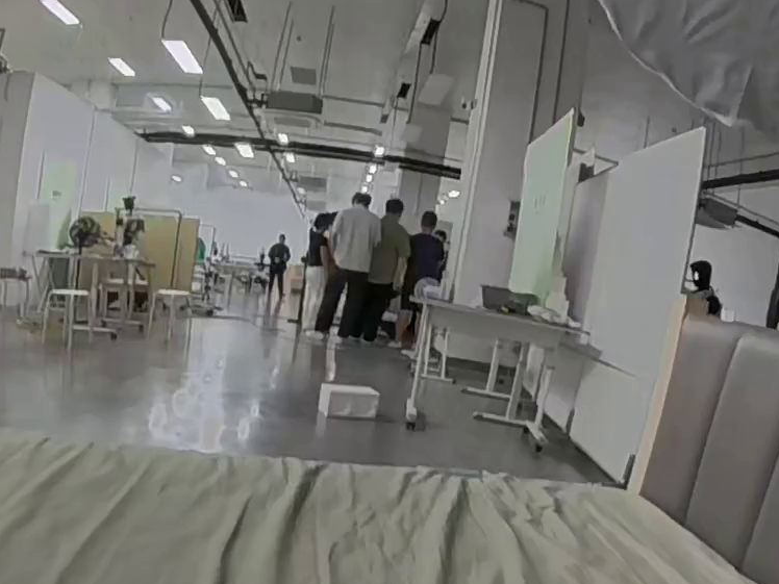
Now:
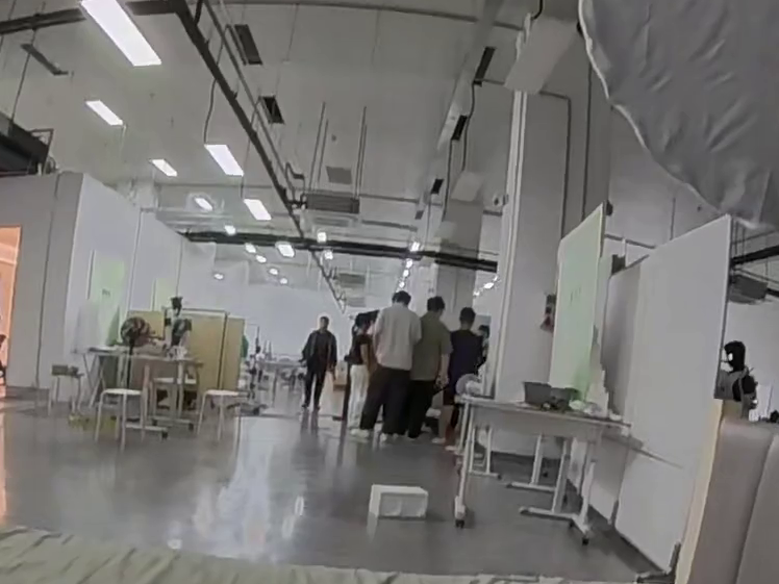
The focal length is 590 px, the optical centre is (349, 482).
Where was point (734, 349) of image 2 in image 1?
[700, 268]
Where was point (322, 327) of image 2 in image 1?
[279, 228]
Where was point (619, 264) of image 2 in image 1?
[586, 173]
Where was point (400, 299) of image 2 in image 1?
[360, 200]
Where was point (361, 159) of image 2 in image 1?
[327, 60]
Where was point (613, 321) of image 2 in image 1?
[578, 229]
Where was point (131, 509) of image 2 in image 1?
[80, 411]
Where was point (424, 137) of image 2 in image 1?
[393, 40]
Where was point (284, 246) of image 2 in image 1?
[244, 147]
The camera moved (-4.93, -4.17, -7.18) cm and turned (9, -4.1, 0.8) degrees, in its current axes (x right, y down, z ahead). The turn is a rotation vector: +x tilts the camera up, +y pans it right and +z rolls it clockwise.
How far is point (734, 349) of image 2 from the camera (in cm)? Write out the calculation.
Same point in image 1: (700, 268)
Lens distortion: too large to triangulate
Estimated depth ≈ 457.1 cm
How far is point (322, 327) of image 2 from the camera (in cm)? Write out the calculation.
Same point in image 1: (279, 228)
Lens distortion: too large to triangulate
Estimated depth ≈ 726.1 cm
